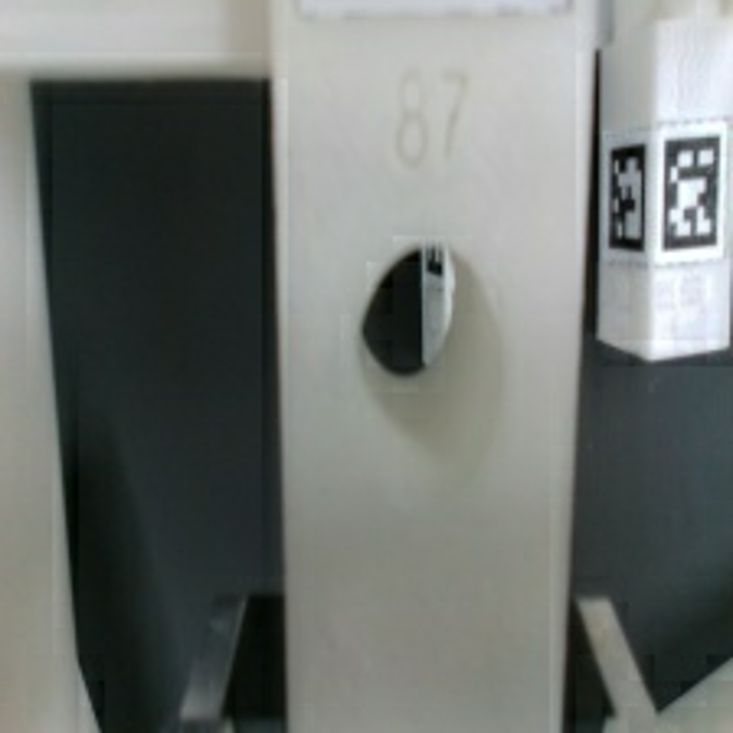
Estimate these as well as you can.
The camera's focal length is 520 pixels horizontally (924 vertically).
What depth would a depth sensor at the camera report for the point at (662,374)?
about 20.6 cm
I'm trying to figure out if the point at (685,679) or the point at (191,175) is closer to the camera. Which?
the point at (191,175)
Need depth of the point at (44,116) from the camera.
about 17.8 cm
i need the depth for the point at (217,387)
about 19.1 cm
The point at (93,315) to the point at (685,679), how far?
about 24.9 cm
From the camera, how far is the point at (171,603)?
about 19.7 cm
